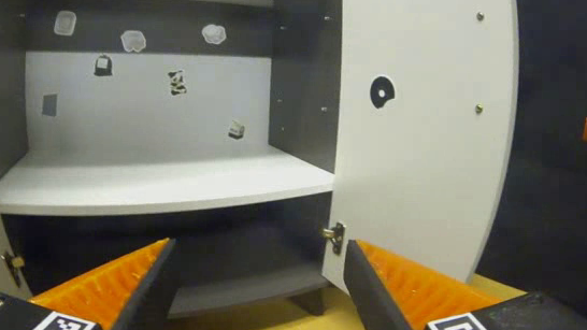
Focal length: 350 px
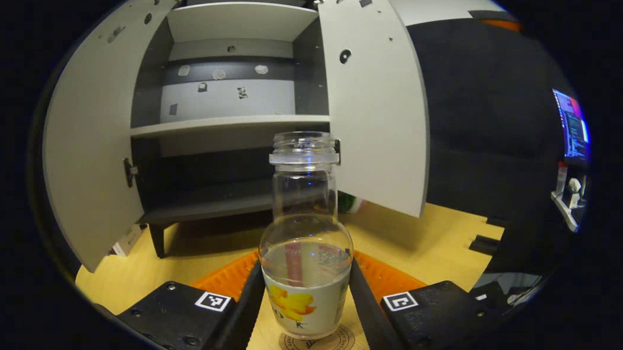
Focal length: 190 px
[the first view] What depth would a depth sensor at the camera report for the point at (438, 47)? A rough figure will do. 308 mm.
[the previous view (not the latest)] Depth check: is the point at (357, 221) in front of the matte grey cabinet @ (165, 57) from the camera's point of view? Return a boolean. True
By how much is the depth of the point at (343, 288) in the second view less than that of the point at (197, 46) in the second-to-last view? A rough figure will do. 485 mm.
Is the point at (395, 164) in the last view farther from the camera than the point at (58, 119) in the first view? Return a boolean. False
